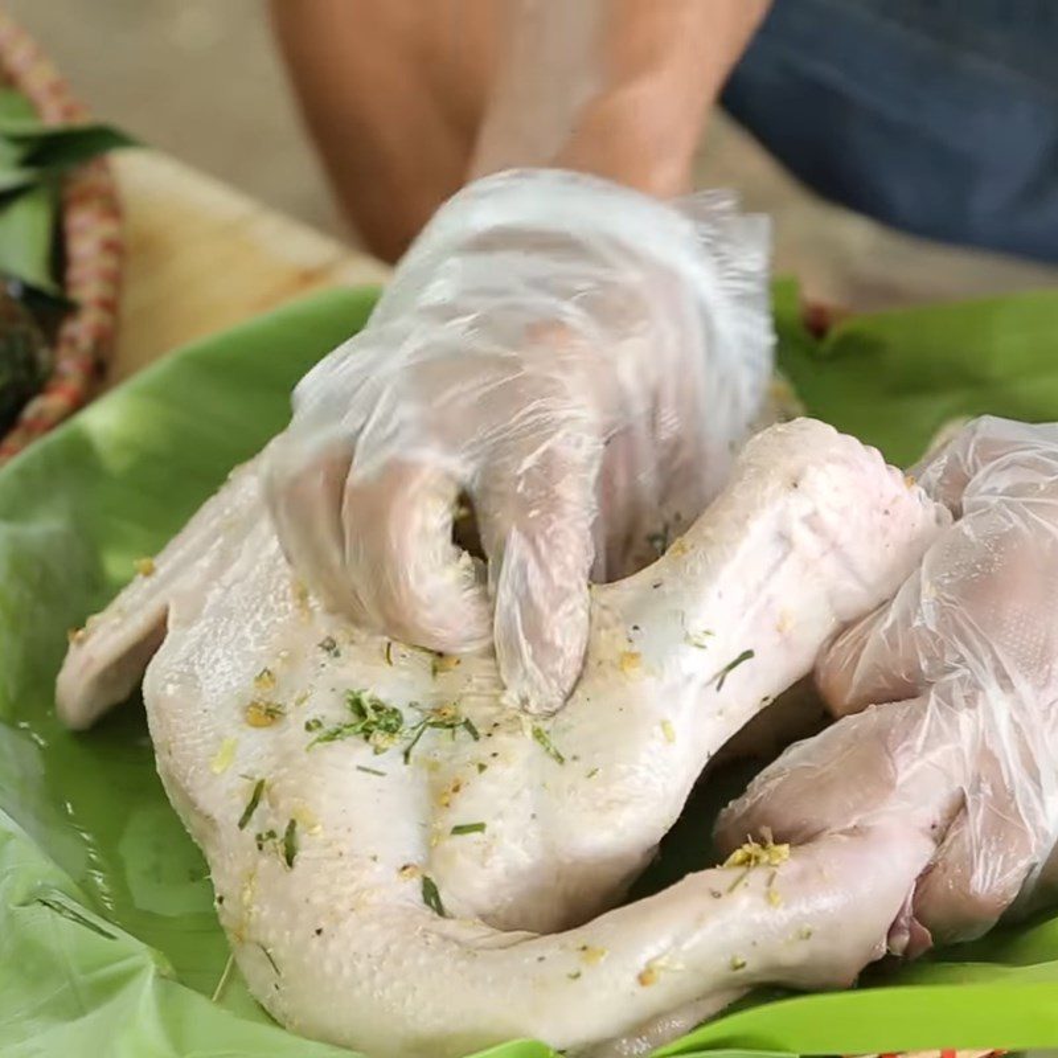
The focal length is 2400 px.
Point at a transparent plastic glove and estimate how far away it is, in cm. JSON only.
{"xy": [525, 417], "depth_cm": 60.6}
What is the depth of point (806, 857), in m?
0.570
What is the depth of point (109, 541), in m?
0.771
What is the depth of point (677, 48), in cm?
73.1
